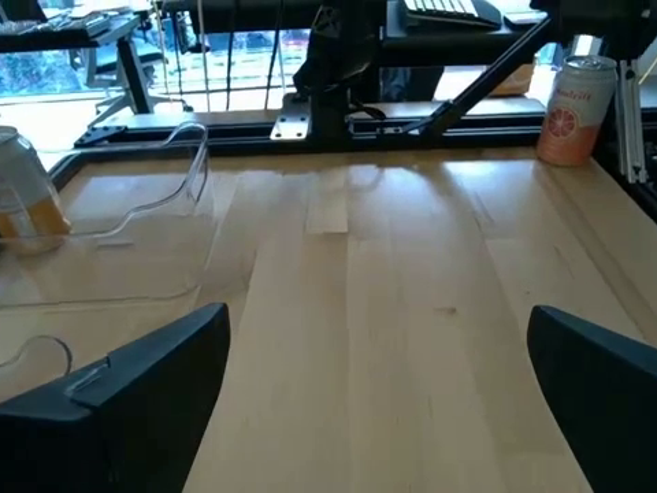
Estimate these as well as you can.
Work out how far the soda can at (574, 111) is from the camera's viewpoint.
Answer:
50.2 centimetres from the camera.
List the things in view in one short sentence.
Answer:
A wooden tabletop holds two drink cans and a clear plastic container, with black gripper fingers in front and black frame parts, cables and a keyboard behind.
What distance separates the spot at (479, 45) from the soda can at (574, 111)?
Answer:
My estimate is 39.0 centimetres.
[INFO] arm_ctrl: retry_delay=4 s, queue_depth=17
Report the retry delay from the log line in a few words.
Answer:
4 s
Which is closer to the camera if you compare the spot at (423, 436) and the spot at (512, 136)?
Answer:
The spot at (423, 436), it seems.
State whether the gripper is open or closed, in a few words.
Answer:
The gripper is open.
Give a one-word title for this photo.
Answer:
Workbench
